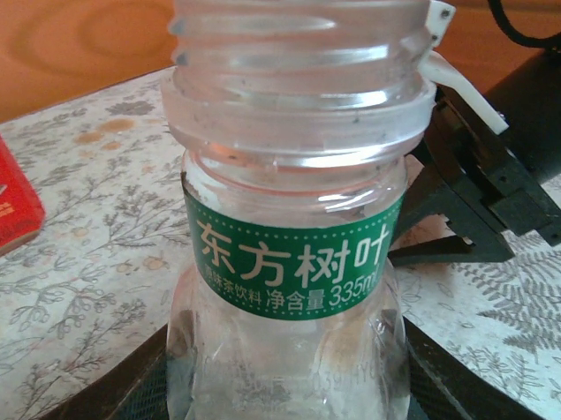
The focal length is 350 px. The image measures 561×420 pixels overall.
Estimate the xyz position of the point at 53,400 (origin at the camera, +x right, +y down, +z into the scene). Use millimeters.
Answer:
(-102, 86, 154)

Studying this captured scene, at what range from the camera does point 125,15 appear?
1.881ft

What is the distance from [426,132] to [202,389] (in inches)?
6.72

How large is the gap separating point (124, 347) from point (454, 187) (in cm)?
18.2

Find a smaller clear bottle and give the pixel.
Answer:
(290, 263)

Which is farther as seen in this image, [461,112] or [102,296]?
[102,296]

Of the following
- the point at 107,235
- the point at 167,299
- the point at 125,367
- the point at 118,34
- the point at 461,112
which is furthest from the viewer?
the point at 118,34

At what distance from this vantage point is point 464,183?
0.515 feet

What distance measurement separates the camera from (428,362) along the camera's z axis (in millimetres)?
65

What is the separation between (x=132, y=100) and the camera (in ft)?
1.58

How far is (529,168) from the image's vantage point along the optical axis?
0.544ft

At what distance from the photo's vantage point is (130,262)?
22.6cm

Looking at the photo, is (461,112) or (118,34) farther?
(118,34)

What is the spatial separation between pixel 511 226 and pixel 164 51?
691 millimetres

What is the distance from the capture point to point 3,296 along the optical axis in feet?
0.66

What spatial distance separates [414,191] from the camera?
17.8 cm

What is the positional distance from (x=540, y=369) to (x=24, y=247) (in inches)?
12.54

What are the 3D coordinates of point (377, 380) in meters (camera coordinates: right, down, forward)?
(0.021, 0.037, 0.074)
